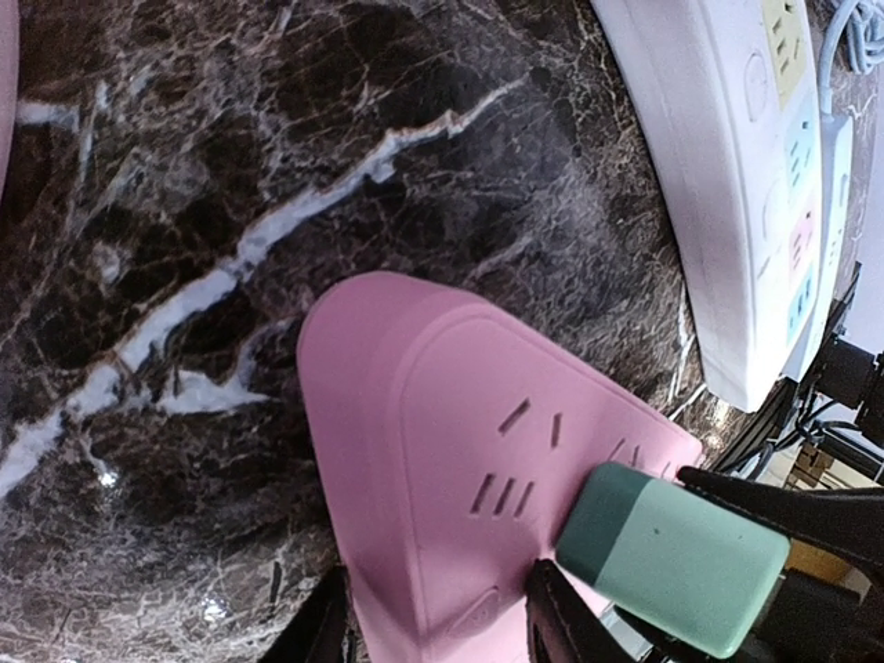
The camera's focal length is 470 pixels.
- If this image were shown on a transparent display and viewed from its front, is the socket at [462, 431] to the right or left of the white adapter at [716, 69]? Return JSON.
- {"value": "left"}
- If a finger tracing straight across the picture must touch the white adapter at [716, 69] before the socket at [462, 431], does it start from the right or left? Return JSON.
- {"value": "right"}
